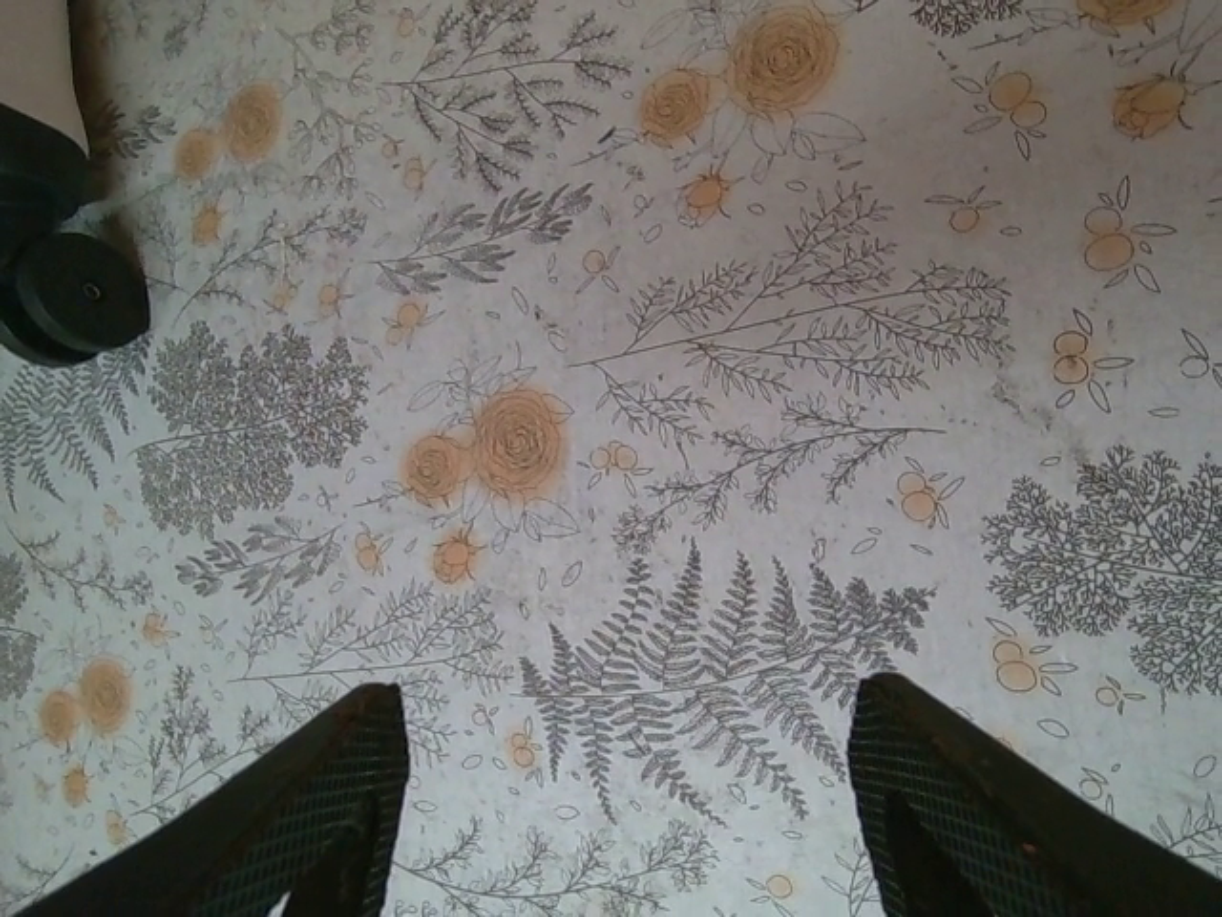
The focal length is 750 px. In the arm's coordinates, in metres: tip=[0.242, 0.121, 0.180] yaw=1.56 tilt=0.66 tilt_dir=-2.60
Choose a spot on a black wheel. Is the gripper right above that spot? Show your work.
Black wheel: pixel (83, 295)
Where the gripper would land: (816, 594)
Offset right in the image ≈ -0.330 m
Offset up in the image ≈ 0.136 m
Image right, in the arm's axes = (cos(yaw), sin(yaw)) = (cos(1.56), sin(1.56)) = (0.011, 1.000)
Image up, in the arm's axes = (-sin(yaw), cos(yaw)) = (-1.000, 0.011)
Move = offset right × image right + offset up × image up = -0.330 × (0.011, 1.000) + 0.136 × (-1.000, 0.011) = (-0.140, -0.329) m
Goal = tip + move = (0.242, 0.121) + (-0.140, -0.329) = (0.102, -0.208) m
Length of the move = √((-0.140)² + (-0.329)²) = 0.358 m
Lined up (within 0.02 m)? 0.358 ≥ 0.02, so no
